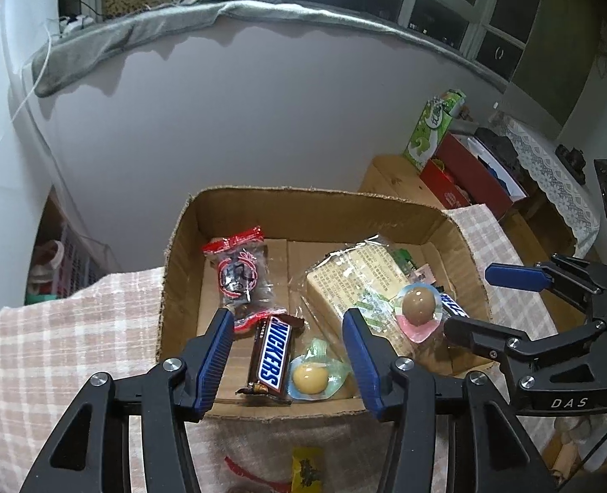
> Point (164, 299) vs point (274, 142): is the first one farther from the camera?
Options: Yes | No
No
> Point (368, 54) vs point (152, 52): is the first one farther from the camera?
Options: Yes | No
Yes
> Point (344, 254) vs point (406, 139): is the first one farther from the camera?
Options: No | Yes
No
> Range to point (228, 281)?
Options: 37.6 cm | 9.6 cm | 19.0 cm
19.0 cm
